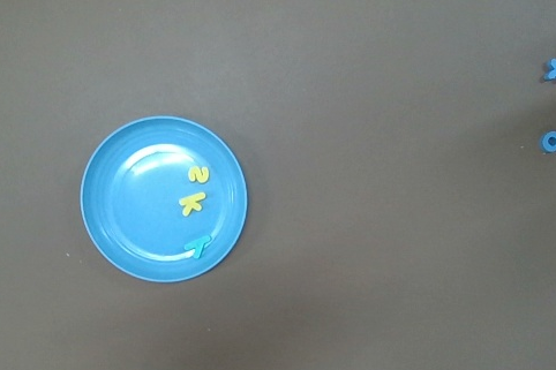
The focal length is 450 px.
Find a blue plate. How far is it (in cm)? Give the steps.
Pixel: (163, 198)
Endpoints: (81, 199), (247, 199)
Size in pixels = 247 - 81 = 166 px
Real size: about 19.8 cm
Depth = focal length * real size / size in pixels = 450 * 19.8 / 166 = 53.7 cm
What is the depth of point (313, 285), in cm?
57.0
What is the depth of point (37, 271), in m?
0.562
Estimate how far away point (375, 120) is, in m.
0.549
